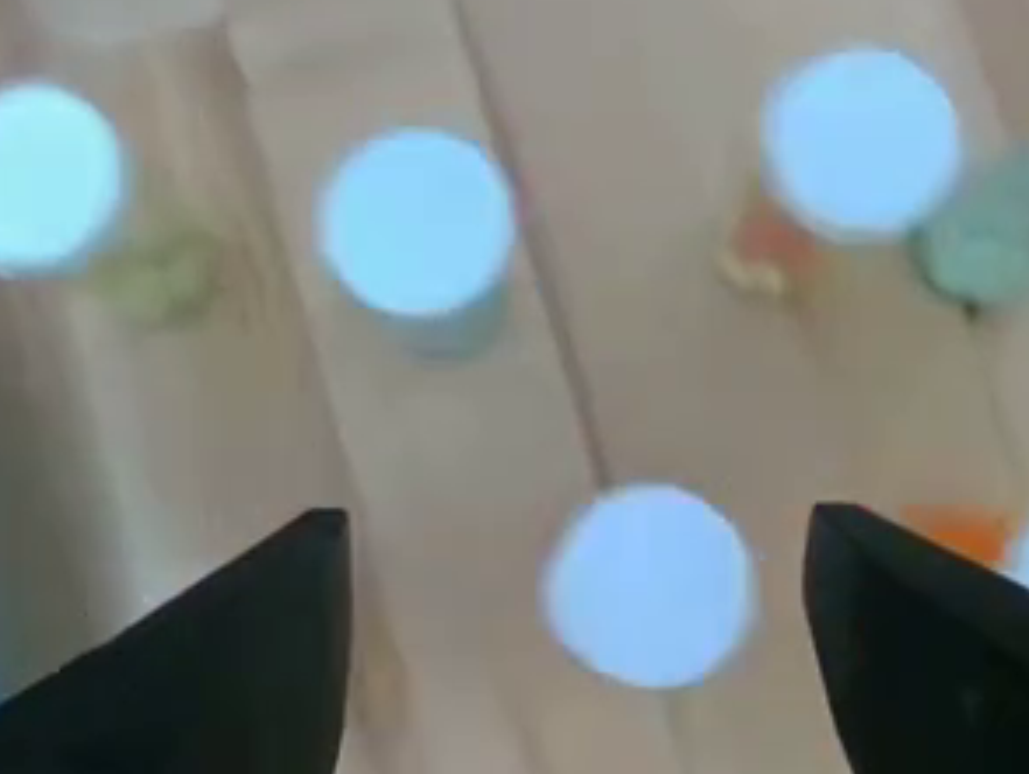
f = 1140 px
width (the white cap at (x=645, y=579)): 0.03 metres
